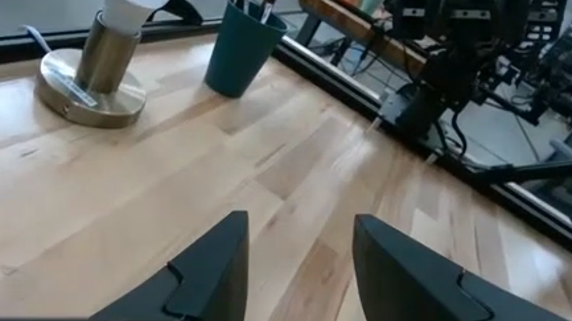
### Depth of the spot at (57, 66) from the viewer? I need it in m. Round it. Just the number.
0.35

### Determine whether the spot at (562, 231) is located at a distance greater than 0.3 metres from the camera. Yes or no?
Yes.

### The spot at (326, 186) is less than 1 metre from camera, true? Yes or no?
Yes.

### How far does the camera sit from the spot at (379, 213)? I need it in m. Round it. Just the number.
0.44

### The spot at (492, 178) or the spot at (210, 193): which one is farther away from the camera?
spot at (492, 178)

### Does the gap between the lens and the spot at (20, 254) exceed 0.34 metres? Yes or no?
No.

